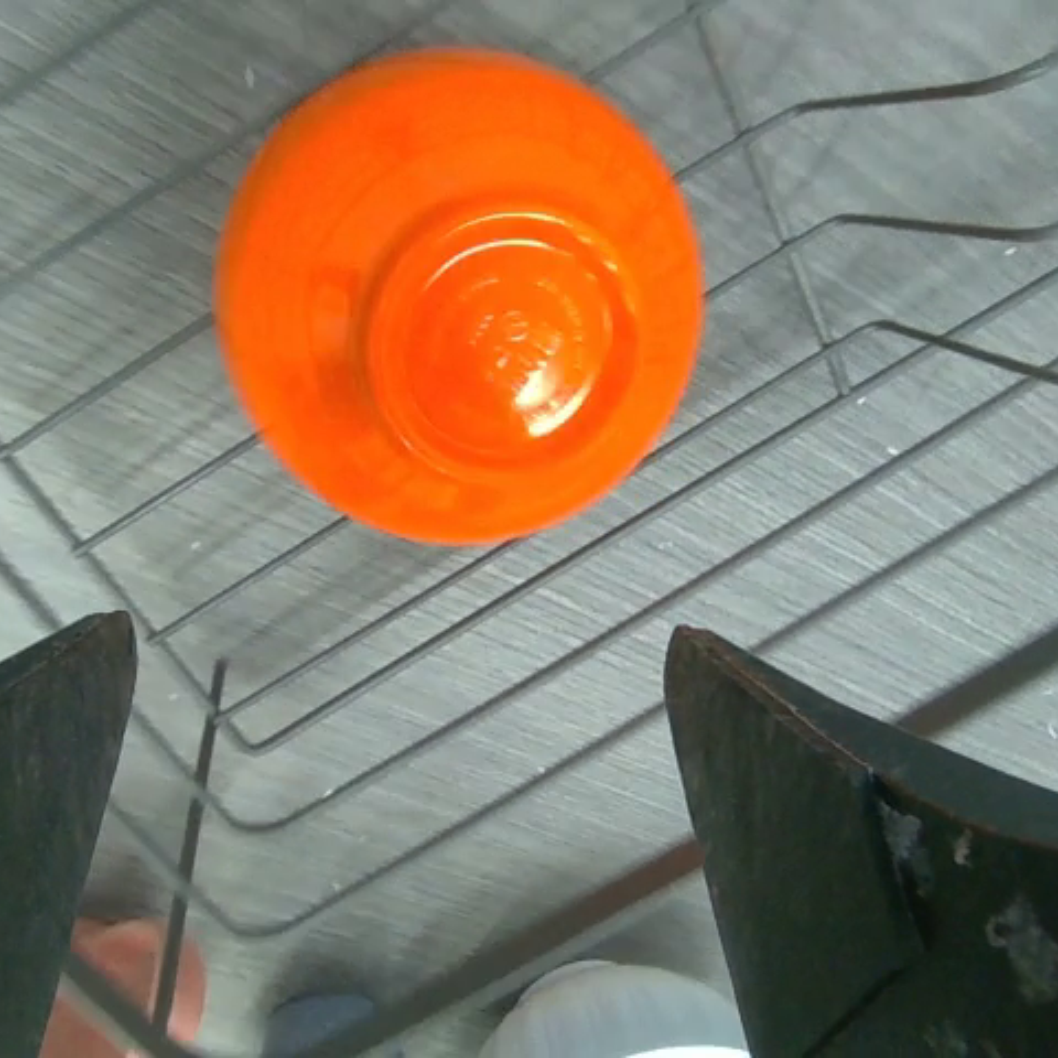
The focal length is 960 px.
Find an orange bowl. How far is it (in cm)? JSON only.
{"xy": [461, 285], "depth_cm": 16.9}
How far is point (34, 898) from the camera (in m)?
0.11
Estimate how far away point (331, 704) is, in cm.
29.4
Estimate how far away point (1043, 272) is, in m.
0.28
